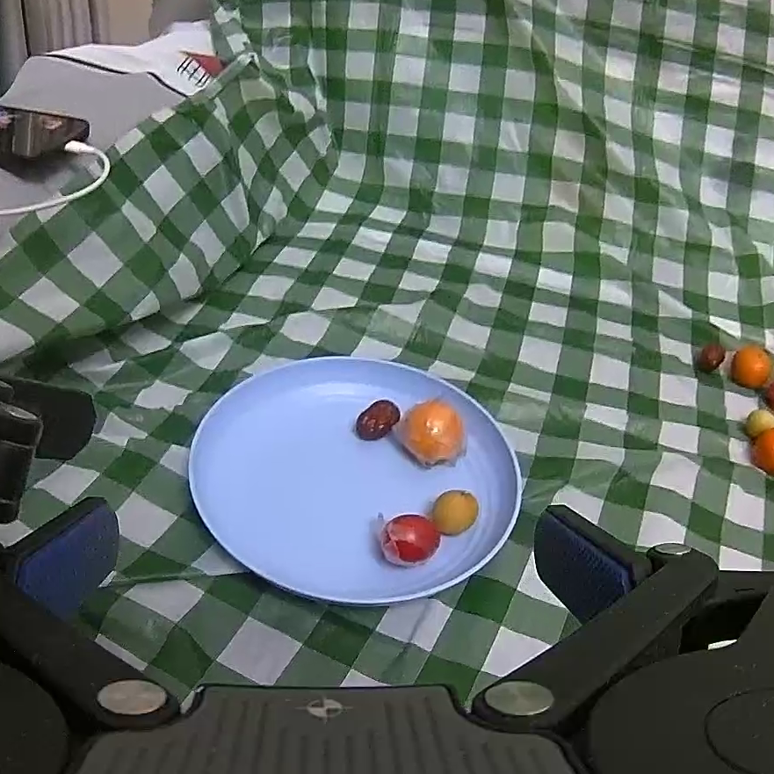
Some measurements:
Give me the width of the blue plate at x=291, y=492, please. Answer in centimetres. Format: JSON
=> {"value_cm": 19.7}
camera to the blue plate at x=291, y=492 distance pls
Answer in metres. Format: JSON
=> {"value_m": 0.393}
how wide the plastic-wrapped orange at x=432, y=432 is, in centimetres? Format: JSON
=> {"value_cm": 3.9}
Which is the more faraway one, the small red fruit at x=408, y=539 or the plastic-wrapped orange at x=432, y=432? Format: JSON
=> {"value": "plastic-wrapped orange"}
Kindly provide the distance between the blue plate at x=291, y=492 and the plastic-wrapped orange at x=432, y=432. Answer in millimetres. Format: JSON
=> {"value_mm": 95}
